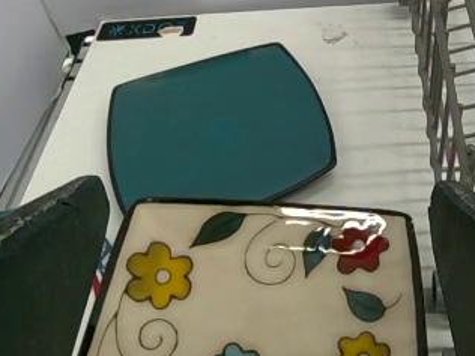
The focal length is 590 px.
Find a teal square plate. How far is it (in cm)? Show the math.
Pixel: (226, 126)
Endpoints: (108, 161), (324, 108)
Apparent size = sqrt((324 - 108)**2 + (161 - 108)**2) = 222 px
True size ~ 18.7 cm
Distance = focal length * true size / apparent size = 590 * 18.7 / 222 = 49.7 cm
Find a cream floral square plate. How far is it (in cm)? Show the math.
Pixel: (256, 353)
Endpoints: (90, 340), (424, 340)
Apparent size = 424 - 90 = 334 px
True size ~ 20.9 cm
Distance = focal length * true size / apparent size = 590 * 20.9 / 334 = 36.9 cm
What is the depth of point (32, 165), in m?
0.538
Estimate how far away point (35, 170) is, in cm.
51.6
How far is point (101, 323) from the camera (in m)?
0.380
